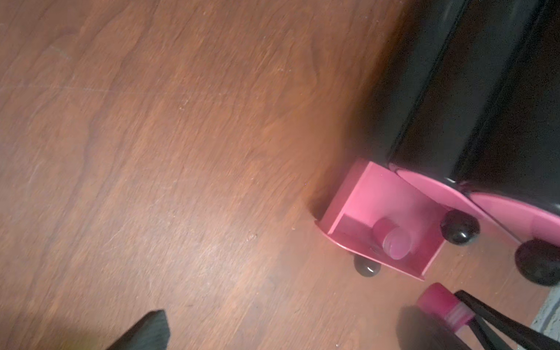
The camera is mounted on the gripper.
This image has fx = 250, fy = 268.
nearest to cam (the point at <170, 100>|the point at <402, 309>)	The point at <170, 100>
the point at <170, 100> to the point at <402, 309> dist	16.2in
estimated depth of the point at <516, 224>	6.3in
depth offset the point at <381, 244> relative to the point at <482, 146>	5.3in
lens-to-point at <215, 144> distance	8.5in
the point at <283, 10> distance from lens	8.4in
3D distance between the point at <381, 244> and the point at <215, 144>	8.3in
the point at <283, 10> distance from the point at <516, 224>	9.1in
